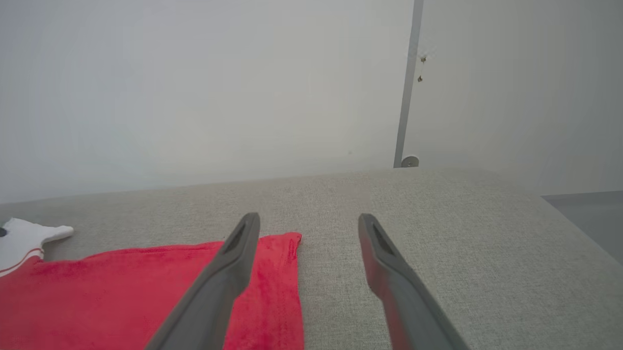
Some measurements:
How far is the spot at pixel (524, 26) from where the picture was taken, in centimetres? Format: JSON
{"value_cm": 45.0}
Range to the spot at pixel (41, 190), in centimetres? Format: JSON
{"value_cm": 57.0}
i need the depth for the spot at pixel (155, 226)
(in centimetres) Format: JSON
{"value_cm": 30.1}
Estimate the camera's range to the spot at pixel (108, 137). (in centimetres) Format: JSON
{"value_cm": 51.5}
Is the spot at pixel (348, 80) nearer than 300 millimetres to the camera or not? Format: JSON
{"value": false}
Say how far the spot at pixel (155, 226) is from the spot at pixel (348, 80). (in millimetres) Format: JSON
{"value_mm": 399}
